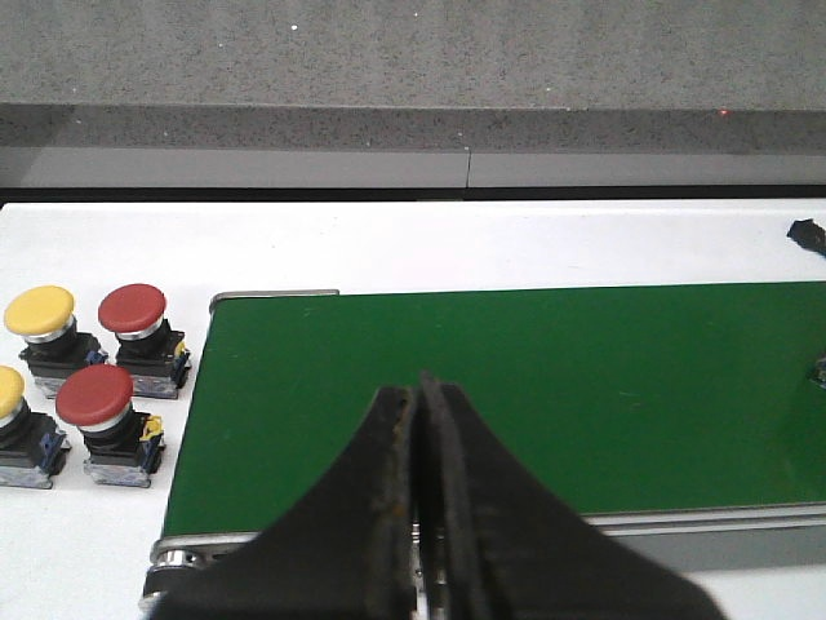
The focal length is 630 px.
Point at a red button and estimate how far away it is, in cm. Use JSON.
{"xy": [130, 309], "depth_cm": 37.6}
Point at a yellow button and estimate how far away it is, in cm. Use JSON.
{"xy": [41, 310], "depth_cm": 37.3}
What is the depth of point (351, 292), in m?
0.495
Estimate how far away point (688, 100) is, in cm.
53.2
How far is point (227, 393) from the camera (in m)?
0.342
